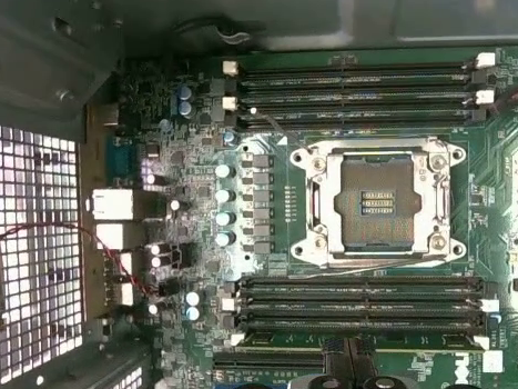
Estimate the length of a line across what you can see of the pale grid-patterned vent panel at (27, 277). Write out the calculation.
True size ≈ 11.1 cm
Edges: (27, 132), (27, 371)
Size in the image = 371 − 132 = 239 px
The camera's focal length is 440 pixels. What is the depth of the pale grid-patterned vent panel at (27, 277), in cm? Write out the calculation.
Distance = focal length × true size ÷ size in the image = 440 × 11.1 ÷ 239 = 20.4 cm
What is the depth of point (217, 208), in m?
0.271
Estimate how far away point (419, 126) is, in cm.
25.7
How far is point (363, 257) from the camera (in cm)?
26.3
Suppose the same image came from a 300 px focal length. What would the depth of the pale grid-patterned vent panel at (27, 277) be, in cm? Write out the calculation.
Distance = focal length × true size ÷ size in the image = 300 × 11.1 ÷ 239 = 13.9 cm
